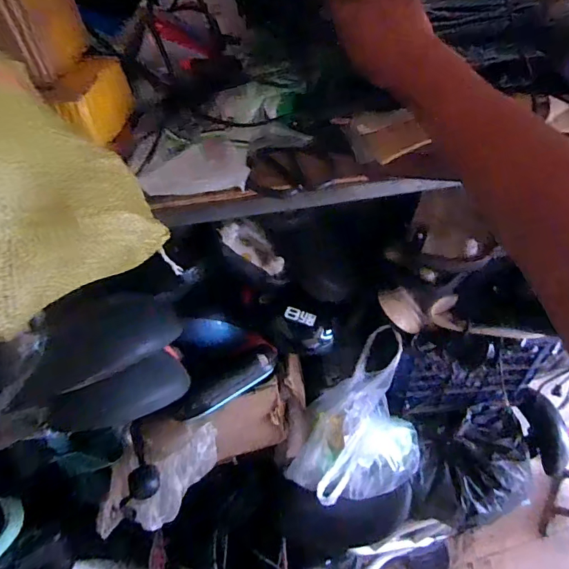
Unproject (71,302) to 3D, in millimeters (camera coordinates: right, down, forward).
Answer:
(-248, 18, 570)

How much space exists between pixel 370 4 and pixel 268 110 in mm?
174

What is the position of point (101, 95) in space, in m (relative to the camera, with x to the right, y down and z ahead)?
(-0.176, -0.190, 0.448)

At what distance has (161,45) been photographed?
19.87 inches

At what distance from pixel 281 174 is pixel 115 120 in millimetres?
179

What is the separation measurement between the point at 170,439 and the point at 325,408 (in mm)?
262

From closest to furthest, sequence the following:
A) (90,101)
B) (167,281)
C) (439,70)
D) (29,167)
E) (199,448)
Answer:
(29,167), (439,70), (90,101), (167,281), (199,448)

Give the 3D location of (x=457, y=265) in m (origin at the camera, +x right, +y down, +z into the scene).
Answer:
(0.265, -0.029, 0.613)

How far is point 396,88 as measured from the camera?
400 millimetres

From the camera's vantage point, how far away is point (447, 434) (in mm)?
864

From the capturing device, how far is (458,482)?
848 millimetres

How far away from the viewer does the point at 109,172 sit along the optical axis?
33.1 centimetres

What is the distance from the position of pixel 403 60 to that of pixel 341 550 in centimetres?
114.4

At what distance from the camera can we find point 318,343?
73.4cm

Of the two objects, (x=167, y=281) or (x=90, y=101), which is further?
(x=167, y=281)

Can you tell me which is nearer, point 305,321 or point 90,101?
point 90,101

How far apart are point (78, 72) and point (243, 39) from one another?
0.226 m

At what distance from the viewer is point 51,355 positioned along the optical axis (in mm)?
555

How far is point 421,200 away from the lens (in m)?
0.653

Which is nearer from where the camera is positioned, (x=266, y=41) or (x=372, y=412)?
(x=266, y=41)

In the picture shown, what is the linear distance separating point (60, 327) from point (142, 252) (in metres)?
0.251

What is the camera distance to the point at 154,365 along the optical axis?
0.660m

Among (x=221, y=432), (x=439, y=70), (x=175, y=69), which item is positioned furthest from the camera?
(x=221, y=432)
